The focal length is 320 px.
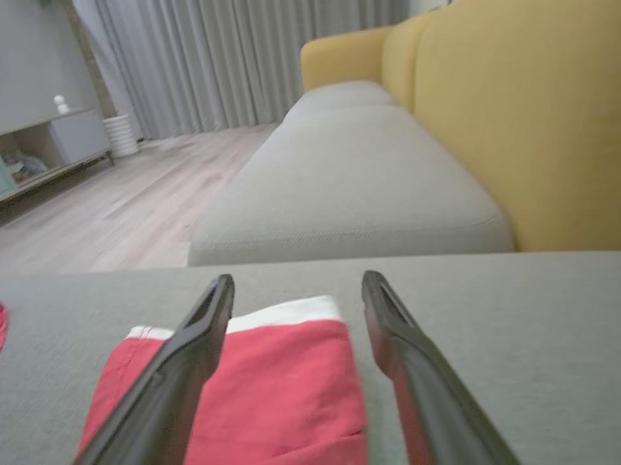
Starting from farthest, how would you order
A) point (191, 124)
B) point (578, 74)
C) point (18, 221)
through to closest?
point (191, 124) → point (18, 221) → point (578, 74)

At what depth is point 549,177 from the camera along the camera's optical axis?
1.503 feet

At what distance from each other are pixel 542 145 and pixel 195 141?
3284 mm

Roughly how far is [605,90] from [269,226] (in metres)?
0.464

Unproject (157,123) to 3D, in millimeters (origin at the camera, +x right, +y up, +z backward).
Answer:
(-1764, 1254, -3691)

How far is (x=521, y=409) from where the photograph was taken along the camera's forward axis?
7.47 inches

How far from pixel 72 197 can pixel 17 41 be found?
1393 millimetres

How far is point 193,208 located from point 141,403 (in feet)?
5.509

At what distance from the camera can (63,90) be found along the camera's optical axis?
274.5 cm

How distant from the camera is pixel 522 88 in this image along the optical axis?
20.63 inches

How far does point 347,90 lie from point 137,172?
1693 millimetres

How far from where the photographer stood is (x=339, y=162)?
718mm

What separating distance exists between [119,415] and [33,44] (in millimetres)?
3631

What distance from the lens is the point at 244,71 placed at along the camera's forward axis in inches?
133.74

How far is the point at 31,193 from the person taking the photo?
94.13 inches

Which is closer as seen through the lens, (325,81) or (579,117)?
(579,117)

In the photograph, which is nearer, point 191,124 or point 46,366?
point 46,366

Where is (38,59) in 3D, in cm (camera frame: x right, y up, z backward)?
(-221.2, 142.3, -252.2)

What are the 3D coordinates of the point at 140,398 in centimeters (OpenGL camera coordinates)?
(-3.5, -3.4, -6.1)

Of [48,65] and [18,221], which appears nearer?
[18,221]

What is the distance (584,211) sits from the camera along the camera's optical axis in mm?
427

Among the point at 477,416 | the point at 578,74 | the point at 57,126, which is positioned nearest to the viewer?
the point at 477,416

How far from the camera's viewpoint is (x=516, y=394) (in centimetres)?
19.8
